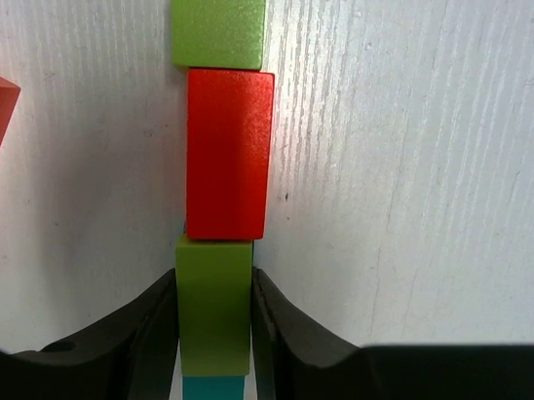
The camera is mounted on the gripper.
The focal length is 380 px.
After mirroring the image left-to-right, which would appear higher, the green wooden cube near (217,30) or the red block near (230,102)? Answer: the green wooden cube
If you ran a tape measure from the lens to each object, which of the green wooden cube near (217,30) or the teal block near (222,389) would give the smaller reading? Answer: the green wooden cube
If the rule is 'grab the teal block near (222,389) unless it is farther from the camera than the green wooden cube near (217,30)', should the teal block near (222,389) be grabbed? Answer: no
